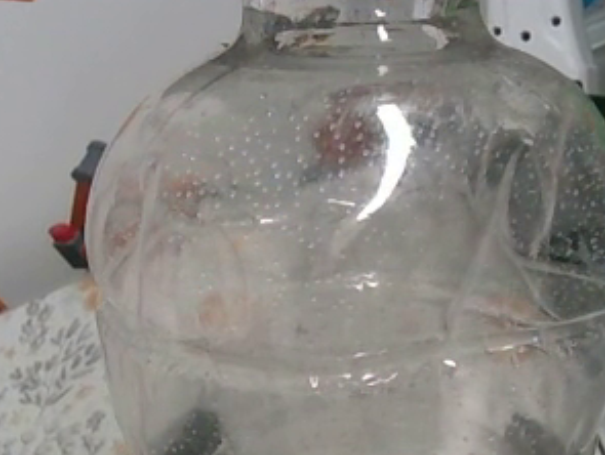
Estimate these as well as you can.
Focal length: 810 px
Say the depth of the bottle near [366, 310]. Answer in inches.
The bottle near [366, 310] sits about 2.6 in away.
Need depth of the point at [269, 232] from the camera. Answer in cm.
Depth: 7.0 cm.
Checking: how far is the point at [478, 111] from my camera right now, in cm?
Estimated at 7.3 cm.
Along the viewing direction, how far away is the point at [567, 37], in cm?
It's 44.3 cm away.
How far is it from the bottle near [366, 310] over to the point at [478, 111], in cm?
Roughly 2.1 cm in a straight line.
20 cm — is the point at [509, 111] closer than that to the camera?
Yes.
